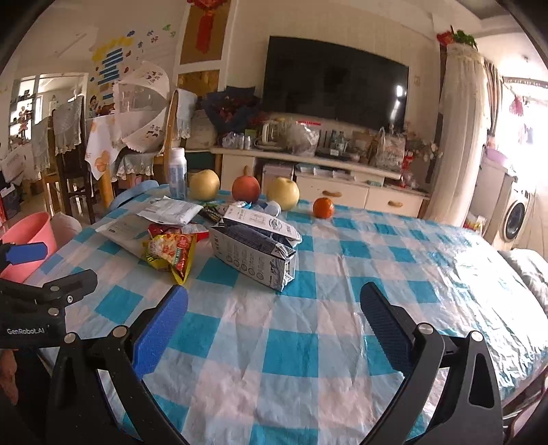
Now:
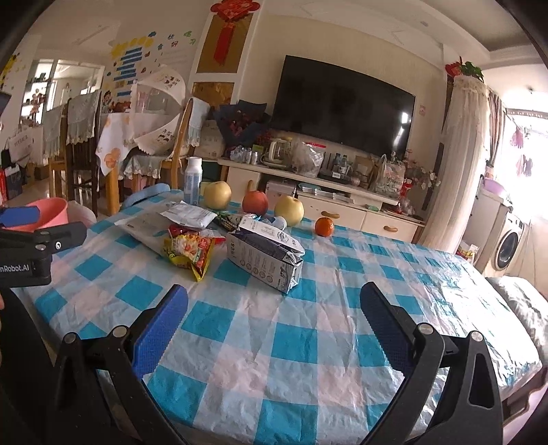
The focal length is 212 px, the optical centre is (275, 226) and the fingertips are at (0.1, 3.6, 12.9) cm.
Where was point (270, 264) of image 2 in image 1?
[259, 260]
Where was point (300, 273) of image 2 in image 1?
[297, 265]
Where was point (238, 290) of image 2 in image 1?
[224, 293]
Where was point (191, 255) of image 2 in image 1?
[170, 257]
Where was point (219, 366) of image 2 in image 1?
[202, 388]
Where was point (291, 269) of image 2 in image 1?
[282, 264]
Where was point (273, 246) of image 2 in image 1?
[259, 238]
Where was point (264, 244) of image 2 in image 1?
[250, 237]
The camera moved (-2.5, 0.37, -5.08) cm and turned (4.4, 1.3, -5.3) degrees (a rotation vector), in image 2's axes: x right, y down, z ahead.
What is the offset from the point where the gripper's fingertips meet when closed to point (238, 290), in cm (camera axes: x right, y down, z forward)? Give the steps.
In image 1: (224, 293)
Lens distortion: small
Without the rotation = (224, 293) rotated by (-4.4, -1.3, 5.3) degrees = (210, 306)
Parallax in x = 210 - 238 = -28 px
Pixels from centre = 210 - 275 = -65 px
Depth = (focal length * move right - pixels from centre * move ahead) / parallax = (212 * (-2.5) - (-65) * (-5.08)) / (-28) = (-530 - 330.2) / (-28) = -860.2 / (-28) = 30.7 cm
Right of the camera: about -5.6 cm
Down from the camera: about 9.8 cm
Offset = (right, down, depth) - fingertips = (-5.6, 9.8, 30.7) - (0.1, 3.6, 12.9) = (-5.7, 6.2, 17.8) cm
Between the fingers? no
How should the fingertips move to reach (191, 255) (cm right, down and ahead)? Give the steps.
In image 1: (170, 257)
Lens distortion: too large to triangulate
Depth: about 30.1 cm
Right of the camera: about -12.8 cm
Down from the camera: about 4.5 cm
Offset = (right, down, depth) - fingertips = (-12.8, 4.5, 30.1) - (0.1, 3.6, 12.9) = (-12.9, 0.9, 17.2) cm
Between the fingers? no
